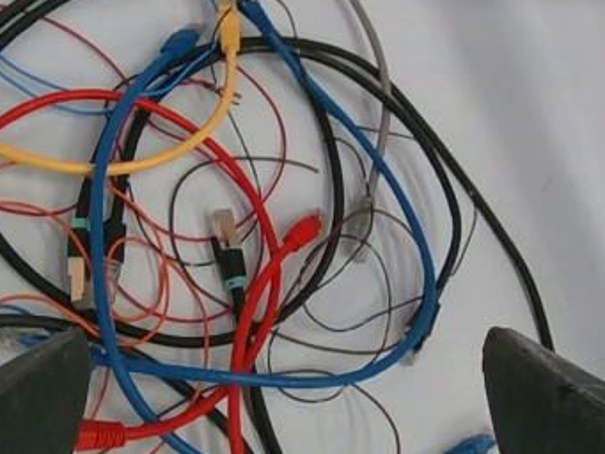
[request] does point x=501, y=321 exceed 20 centimetres in distance from the camera
True or false?
[reply] True
[request] How far from point x=307, y=130 is point x=125, y=407? Answer in cm. Roughly is fine. Leave out the unit.
[reply] 21
[request] Is it the case that point x=125, y=407 lies farther from the camera than point x=307, y=130? True or false?
[reply] False
